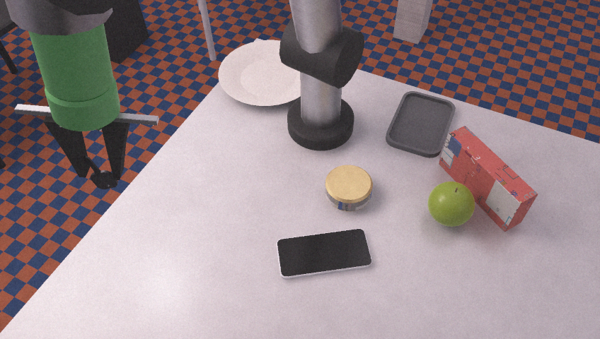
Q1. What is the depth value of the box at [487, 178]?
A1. Along the camera's viewing axis, the box at [487, 178] is 86.4cm out.

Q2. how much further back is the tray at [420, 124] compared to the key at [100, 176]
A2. Measured from the camera, the tray at [420, 124] sits behind the key at [100, 176] by 47.7cm.

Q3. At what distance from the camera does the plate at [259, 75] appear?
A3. The distance between the lens and the plate at [259, 75] is 113.8cm.

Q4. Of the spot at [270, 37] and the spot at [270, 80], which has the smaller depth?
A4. Looking at the spot at [270, 37] and the spot at [270, 80], the camera sits closer to the spot at [270, 80].

